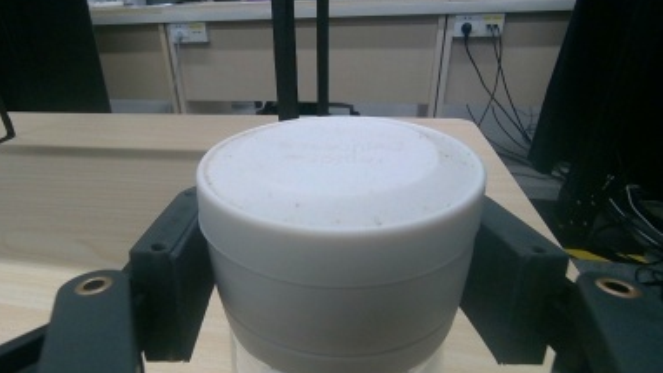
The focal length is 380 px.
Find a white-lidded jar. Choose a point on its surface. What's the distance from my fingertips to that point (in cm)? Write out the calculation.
Where the fingertips would meet: at (323, 205), depth ~ 11.2 cm
White-lidded jar: at (341, 196), depth ~ 6.2 cm
Ahead = object depth - fingertip depth = 6.2 - 11.2 = -5.0 cm
Right of the fingertips ~ -0.1 cm
Down from the fingertips ~ -0.4 cm
Straight-line distance = sqrt(ahead**2 + right**2 + down**2) = sqrt((-5.0)**2 + (-0.1)**2 + (-0.4)**2) = 5.0 cm
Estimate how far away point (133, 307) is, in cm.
6.3
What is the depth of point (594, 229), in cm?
126.6
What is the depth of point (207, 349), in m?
0.20
